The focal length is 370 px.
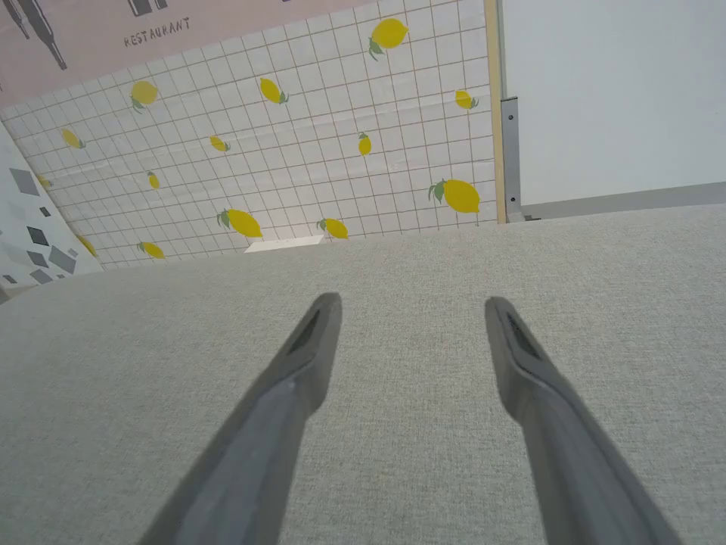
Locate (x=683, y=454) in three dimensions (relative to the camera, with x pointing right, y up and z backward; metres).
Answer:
(0.143, -0.082, -0.151)

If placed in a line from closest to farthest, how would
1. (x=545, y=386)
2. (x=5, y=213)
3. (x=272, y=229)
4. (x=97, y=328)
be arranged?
(x=545, y=386) → (x=97, y=328) → (x=272, y=229) → (x=5, y=213)

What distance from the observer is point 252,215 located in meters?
1.038

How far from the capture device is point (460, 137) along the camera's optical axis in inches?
31.57

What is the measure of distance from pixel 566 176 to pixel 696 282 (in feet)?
2.740

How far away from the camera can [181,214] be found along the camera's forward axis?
1092 mm

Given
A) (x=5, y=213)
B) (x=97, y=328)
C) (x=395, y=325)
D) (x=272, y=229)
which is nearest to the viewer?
(x=395, y=325)

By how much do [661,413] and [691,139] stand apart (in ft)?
3.371

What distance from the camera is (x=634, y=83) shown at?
31.91 inches

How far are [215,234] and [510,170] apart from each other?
2.732 feet

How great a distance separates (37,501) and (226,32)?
0.860 meters

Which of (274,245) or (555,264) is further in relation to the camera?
(274,245)

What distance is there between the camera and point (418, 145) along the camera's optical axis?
0.833m

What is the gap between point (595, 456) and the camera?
0.195ft

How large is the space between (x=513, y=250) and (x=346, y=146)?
0.629 m

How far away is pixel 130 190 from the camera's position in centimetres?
108.1

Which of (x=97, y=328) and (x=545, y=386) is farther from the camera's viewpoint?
(x=97, y=328)

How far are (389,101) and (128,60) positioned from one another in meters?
0.604

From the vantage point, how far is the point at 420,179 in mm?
874

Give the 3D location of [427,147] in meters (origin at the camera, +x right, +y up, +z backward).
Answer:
(0.146, 0.281, -0.830)

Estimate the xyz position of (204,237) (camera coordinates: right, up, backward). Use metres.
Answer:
(-0.451, 0.101, -1.119)

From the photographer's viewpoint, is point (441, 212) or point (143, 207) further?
point (143, 207)

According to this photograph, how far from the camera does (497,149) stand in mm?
795
